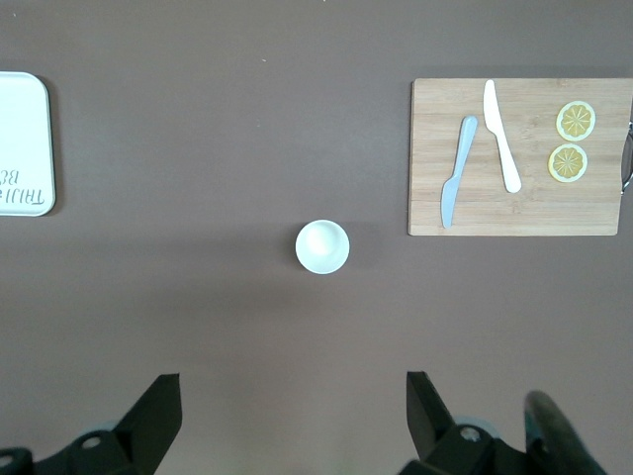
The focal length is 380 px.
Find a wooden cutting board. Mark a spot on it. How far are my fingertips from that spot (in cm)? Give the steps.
Where the fingertips would meet: at (293, 378), depth ≈ 16.4 cm
Wooden cutting board: at (548, 207), depth ≈ 60.0 cm
Ahead = object depth − fingertip depth = 60.0 − 16.4 = 43.6 cm
Right of the fingertips ≈ 37.3 cm
Down from the fingertips ≈ -11.0 cm
Total distance = √(ahead² + right² + down²) = √(43.6² + 37.3² + (-11.0)²) = 58.4 cm
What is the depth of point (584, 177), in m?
0.592
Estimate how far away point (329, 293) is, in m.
0.636
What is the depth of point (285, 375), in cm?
65.6
